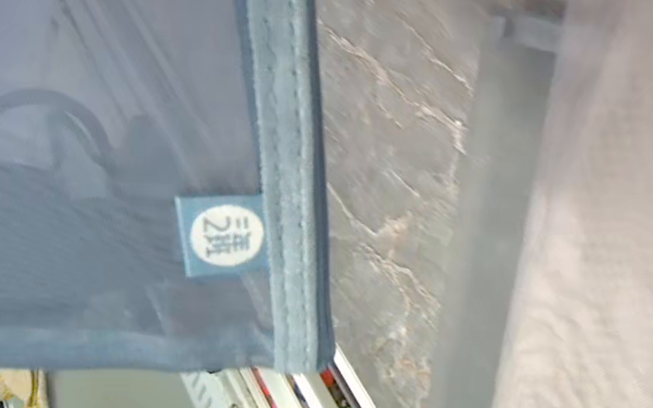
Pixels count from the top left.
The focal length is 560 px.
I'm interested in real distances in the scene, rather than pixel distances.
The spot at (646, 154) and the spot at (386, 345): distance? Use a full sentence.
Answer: Going straight from the spot at (646, 154) to the spot at (386, 345) covers 166 mm.
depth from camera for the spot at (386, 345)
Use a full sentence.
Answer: The camera sees the spot at (386, 345) at a depth of 292 mm.
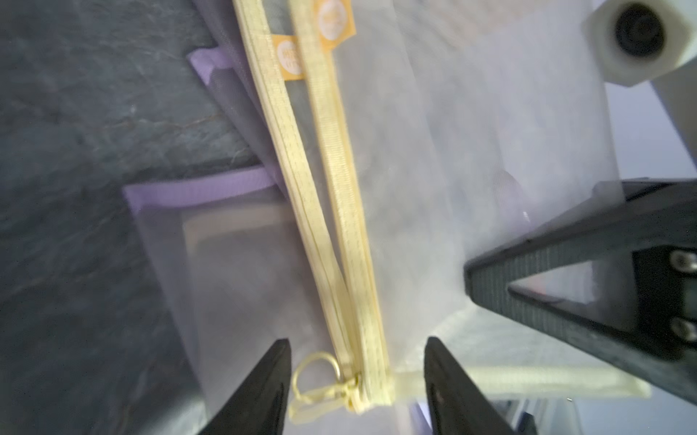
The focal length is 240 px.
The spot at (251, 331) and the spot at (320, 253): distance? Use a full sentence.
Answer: Going straight from the spot at (251, 331) to the spot at (320, 253) covers 52 mm.
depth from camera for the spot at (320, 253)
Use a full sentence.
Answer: The camera sees the spot at (320, 253) at a depth of 117 mm.
